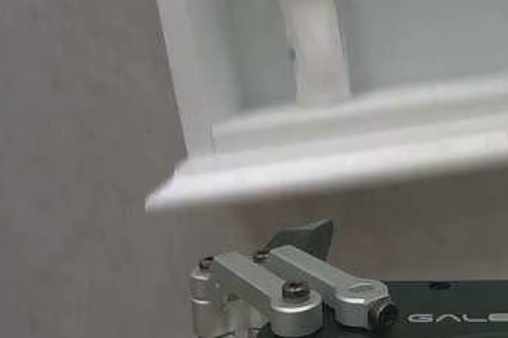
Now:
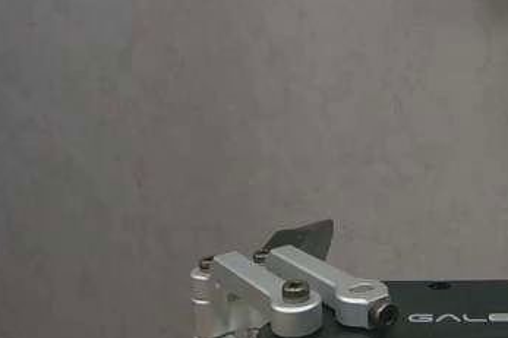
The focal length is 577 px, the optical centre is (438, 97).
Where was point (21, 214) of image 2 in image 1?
out of view
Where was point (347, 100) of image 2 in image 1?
out of view
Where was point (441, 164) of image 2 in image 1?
out of view
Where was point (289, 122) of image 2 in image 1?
out of view
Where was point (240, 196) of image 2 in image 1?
out of view
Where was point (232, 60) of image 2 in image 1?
out of view
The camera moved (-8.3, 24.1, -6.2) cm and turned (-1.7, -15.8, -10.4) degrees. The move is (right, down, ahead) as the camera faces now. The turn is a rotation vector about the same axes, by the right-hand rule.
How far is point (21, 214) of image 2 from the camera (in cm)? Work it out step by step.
Same point in image 1: out of view, so can't triangulate
Depth ≈ 67.4 cm
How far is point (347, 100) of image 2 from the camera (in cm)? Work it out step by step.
Same point in image 1: out of view, so can't triangulate
Depth ≈ 60.8 cm
